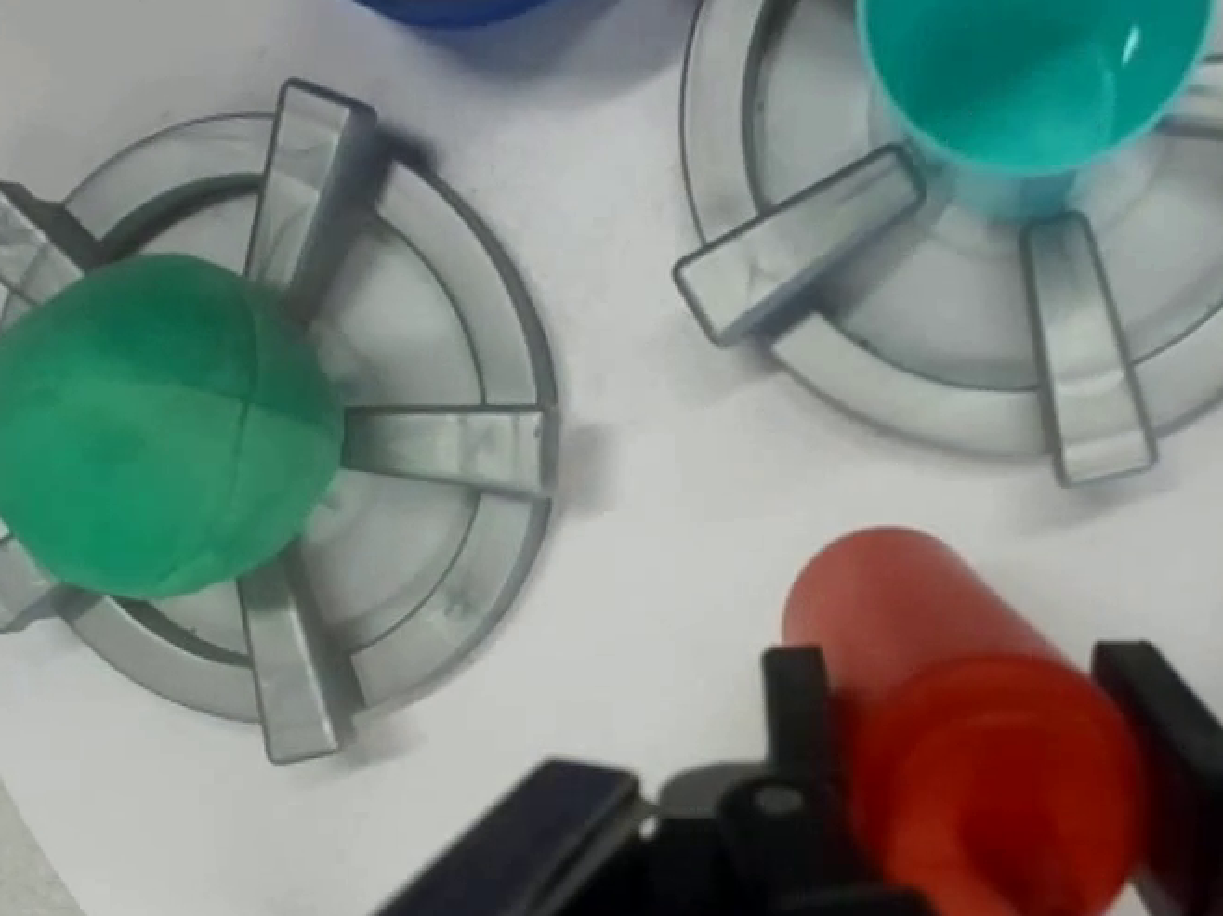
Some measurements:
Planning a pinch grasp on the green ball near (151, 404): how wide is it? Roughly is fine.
6 centimeters
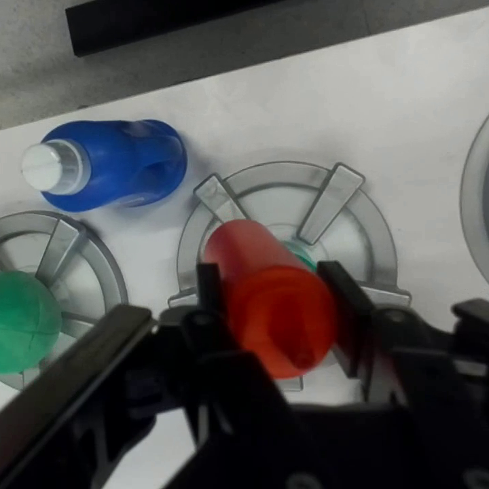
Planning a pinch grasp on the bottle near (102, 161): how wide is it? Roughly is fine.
4 centimeters
